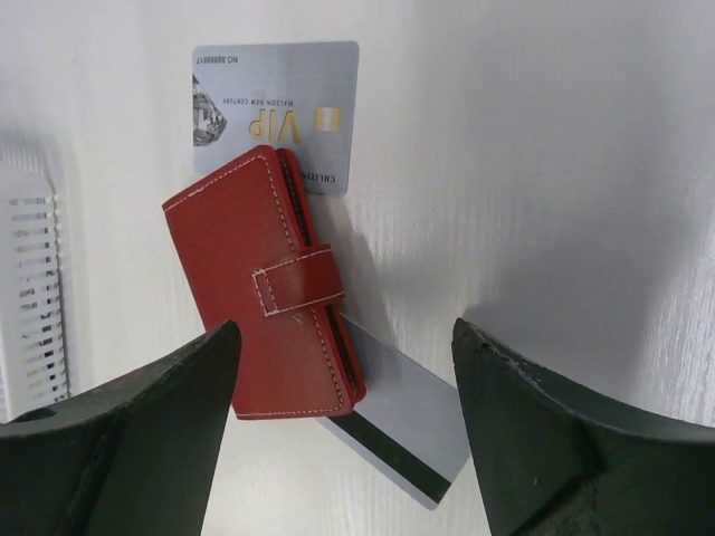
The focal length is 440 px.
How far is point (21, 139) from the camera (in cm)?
28.5
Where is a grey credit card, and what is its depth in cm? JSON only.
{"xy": [279, 95], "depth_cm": 17.1}
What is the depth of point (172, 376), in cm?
9.4
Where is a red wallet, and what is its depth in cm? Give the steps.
Position in the image: (259, 270)
Edges: (223, 166), (314, 416)
Size in the image = √((314 - 223)² + (416 - 166)²) = 266 px
Physical size ≈ 10.4 cm
Depth = focal length · physical size / size in the image = 440 · 10.4 / 266 = 17.2 cm
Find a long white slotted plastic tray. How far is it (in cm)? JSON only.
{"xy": [34, 374], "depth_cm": 29.4}
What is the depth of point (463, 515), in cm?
16.6
